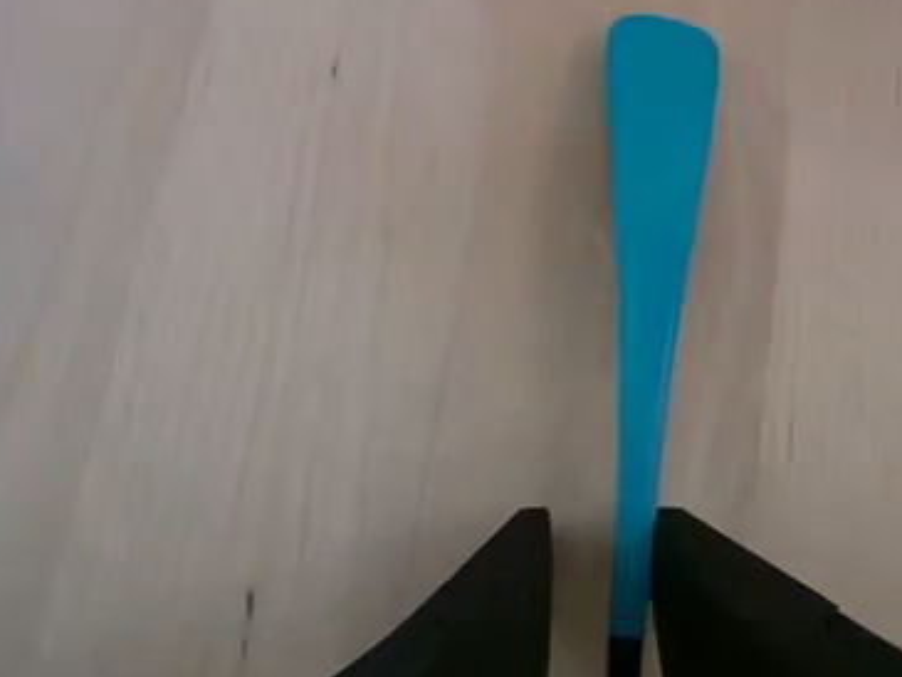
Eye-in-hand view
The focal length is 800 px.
fingertips to the slim blue-handled utensil: 69mm
